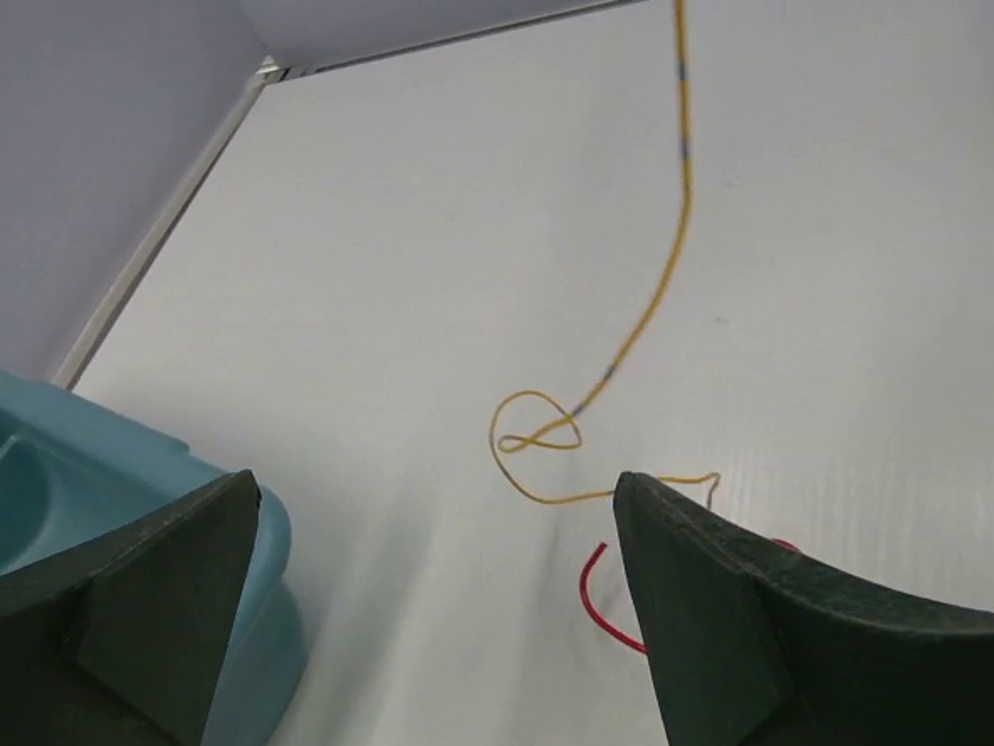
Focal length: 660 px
Prompt: gripper has to go right for the teal compartment tray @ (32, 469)?
Response: No

Prompt: how far ahead of the gripper tips is the teal compartment tray along its axis
Report lengths in m.
Response: About 0.145 m

